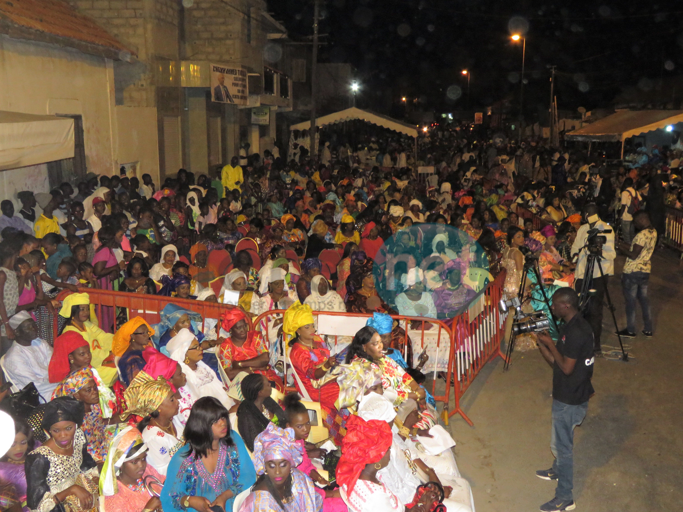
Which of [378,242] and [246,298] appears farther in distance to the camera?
[378,242]

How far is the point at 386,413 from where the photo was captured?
4.30 meters

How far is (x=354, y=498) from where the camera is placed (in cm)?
413

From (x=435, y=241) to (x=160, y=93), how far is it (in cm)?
1010

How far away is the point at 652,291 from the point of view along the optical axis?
1127cm

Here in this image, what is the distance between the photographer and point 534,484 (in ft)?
18.8

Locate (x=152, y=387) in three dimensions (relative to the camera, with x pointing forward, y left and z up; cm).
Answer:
(454, 132, -92)

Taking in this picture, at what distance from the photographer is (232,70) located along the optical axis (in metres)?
20.5

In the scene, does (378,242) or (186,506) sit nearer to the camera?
(186,506)

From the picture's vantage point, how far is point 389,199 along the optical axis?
14.5 meters

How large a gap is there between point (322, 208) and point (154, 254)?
401 centimetres

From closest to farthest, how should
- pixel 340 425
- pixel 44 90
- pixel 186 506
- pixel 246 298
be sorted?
1. pixel 186 506
2. pixel 340 425
3. pixel 246 298
4. pixel 44 90

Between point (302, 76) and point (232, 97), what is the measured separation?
2202 centimetres

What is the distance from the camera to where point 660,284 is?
11664 mm

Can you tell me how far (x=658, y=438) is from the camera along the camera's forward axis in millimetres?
6422

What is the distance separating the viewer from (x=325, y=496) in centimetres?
437

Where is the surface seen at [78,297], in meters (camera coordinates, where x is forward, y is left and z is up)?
(6.06, 2.45, -0.38)

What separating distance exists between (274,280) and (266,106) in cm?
2103

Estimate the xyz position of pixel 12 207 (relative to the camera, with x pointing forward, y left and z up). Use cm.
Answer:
(895, 453, 67)

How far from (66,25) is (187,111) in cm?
891

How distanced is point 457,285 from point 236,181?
29.7 ft

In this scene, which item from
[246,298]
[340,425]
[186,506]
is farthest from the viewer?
[246,298]
